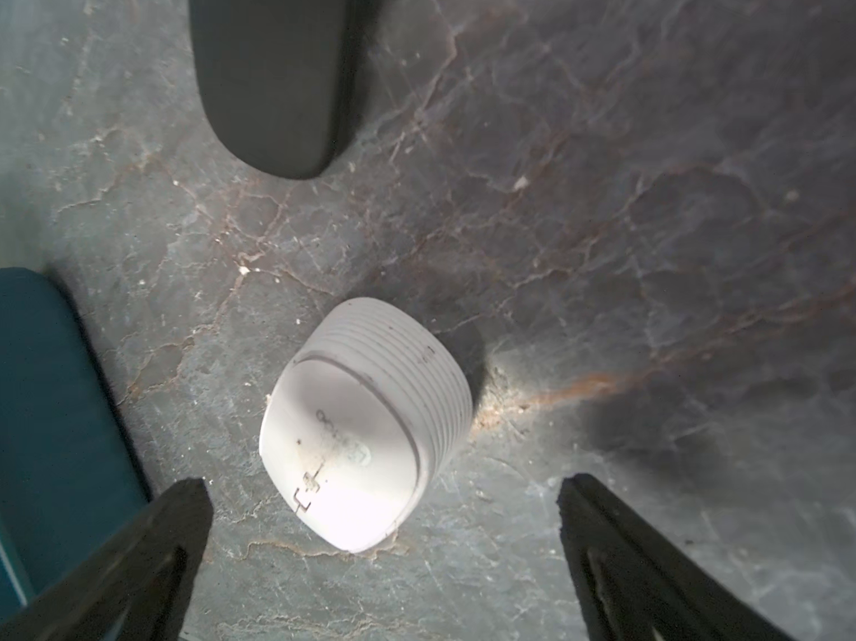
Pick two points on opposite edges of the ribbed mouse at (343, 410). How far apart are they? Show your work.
Physical size ~ 5.4 cm
Opposite edges: (285, 366), (433, 478)
Size in the image = sqrt((433 - 285)**2 + (478 - 366)**2) = 186 px
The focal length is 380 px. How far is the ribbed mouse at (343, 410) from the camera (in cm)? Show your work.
Depth = focal length * physical size / size in the image = 380 * 5.4 / 186 = 11.0 cm
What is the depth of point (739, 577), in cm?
10.0
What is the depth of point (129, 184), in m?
0.18
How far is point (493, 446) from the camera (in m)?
0.12
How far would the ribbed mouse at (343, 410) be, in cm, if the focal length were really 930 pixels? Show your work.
Depth = focal length * physical size / size in the image = 930 * 5.4 / 186 = 27.0 cm
